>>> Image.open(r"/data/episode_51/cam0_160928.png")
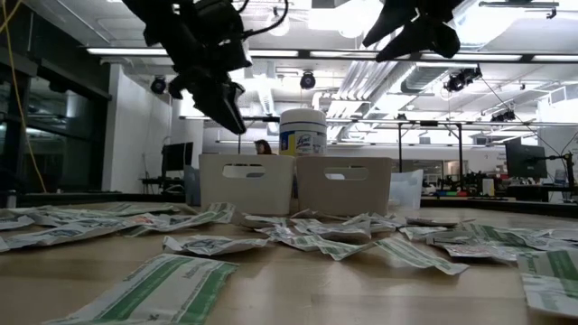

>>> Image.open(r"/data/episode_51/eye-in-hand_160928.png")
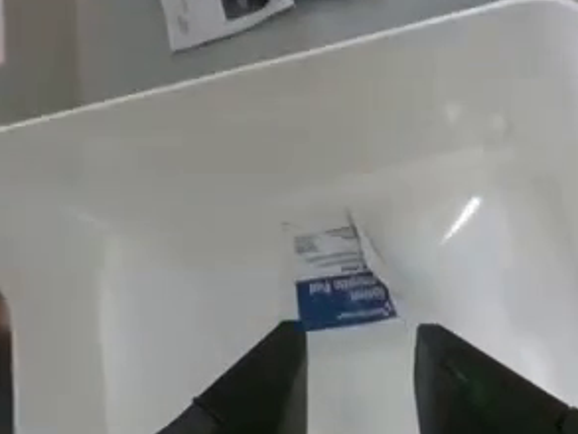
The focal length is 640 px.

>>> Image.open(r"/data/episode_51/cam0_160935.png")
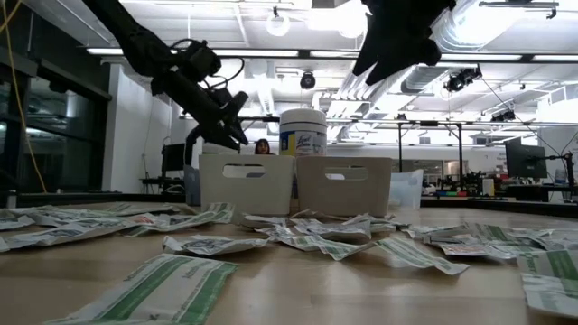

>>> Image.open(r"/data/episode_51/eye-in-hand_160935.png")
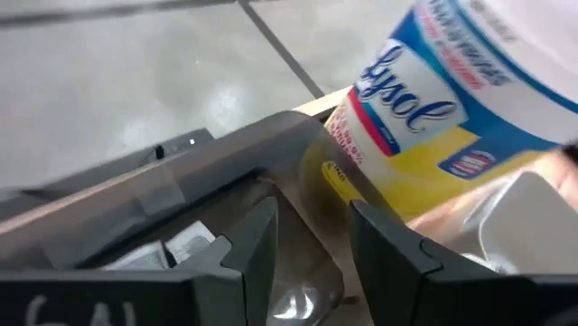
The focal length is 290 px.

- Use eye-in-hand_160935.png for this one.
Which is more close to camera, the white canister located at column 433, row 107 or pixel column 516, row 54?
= pixel column 516, row 54
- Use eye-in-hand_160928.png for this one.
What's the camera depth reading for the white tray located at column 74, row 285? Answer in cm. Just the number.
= 24.0
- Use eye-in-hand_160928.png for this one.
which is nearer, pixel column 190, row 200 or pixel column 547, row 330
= pixel column 547, row 330
